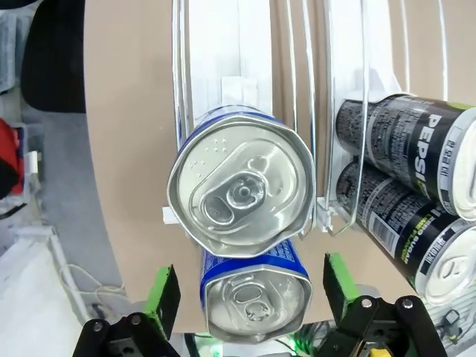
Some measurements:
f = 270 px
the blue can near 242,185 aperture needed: 5.2 cm
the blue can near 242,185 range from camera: 8.7 cm
